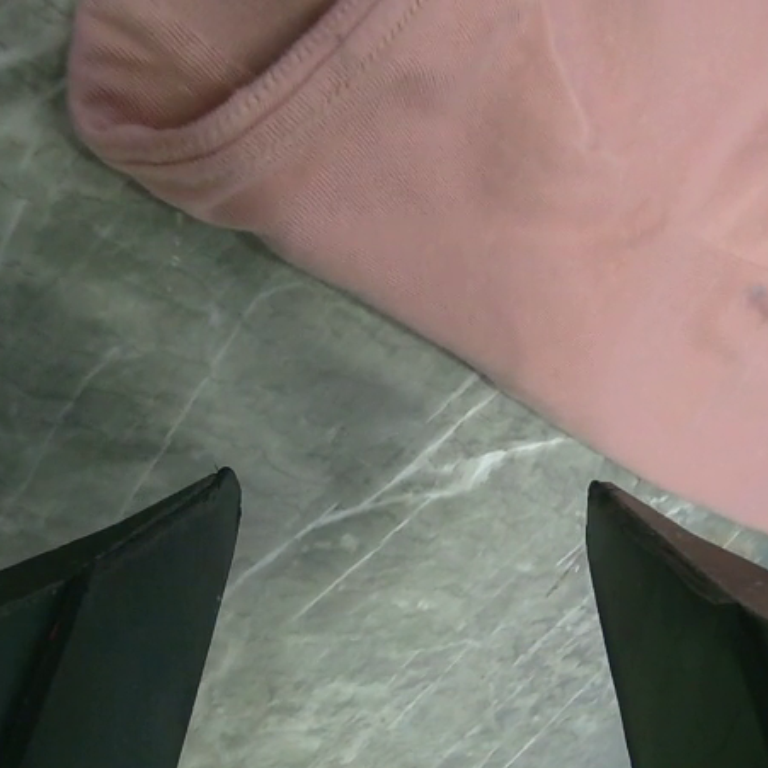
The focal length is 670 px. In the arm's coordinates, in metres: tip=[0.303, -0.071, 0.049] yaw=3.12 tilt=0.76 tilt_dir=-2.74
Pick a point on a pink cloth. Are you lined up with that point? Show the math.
Pink cloth: at (615, 200)
Where the gripper would land if it went straight down: (316, 415)
Offset right in the image ≈ 0.099 m
Offset up in the image ≈ 0.040 m
Image right, in the arm's axes = (cos(yaw), sin(yaw)) = (cos(3.12), sin(3.12)) = (-1.000, 0.022)
Image up, in the arm's axes = (-sin(yaw), cos(yaw)) = (-0.022, -1.000)
Move = offset right × image right + offset up × image up = 0.099 × (-1.000, 0.022) + 0.040 × (-0.022, -1.000) = (-0.100, -0.038) m
Goal = tip + move = (0.303, -0.071) + (-0.100, -0.038) = (0.203, -0.109) m
Distance to move = √((-0.100)² + (-0.038)²) = 0.107 m
Lined up (within 0.02 m)? 0.107 ≥ 0.02, so no
